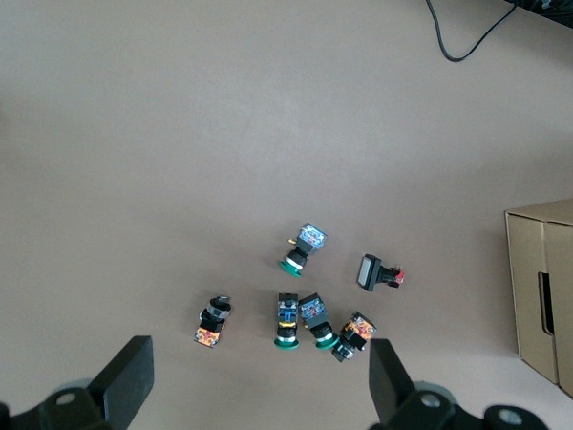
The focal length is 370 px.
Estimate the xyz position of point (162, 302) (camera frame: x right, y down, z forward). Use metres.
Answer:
(-0.193, 0.137, 0.578)

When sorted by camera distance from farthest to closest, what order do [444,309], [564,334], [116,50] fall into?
[444,309] → [116,50] → [564,334]

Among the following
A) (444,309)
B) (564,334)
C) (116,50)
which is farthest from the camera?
(444,309)

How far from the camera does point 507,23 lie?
0.534 m

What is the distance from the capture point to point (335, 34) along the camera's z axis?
1.760 feet

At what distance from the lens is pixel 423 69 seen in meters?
0.541

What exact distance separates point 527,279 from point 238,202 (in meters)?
0.441

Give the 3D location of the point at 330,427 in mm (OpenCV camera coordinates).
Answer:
(73, 347, 600)

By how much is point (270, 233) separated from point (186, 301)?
0.170 metres

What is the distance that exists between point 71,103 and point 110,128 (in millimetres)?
67

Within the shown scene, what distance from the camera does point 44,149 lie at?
55.3 centimetres

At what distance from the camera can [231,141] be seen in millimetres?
553

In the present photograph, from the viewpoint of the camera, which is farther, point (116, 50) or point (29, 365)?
point (29, 365)

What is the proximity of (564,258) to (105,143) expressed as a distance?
64.4cm

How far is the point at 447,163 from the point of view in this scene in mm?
556

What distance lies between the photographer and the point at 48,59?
0.539 meters

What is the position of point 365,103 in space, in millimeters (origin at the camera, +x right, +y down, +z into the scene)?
(117, -165, 547)

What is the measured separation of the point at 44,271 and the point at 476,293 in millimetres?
676

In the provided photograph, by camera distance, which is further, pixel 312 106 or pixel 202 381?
pixel 202 381

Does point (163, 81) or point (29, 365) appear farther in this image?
point (29, 365)

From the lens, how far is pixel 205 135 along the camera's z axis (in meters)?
0.551

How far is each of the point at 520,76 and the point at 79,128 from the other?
26.11 inches

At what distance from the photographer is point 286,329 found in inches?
21.64
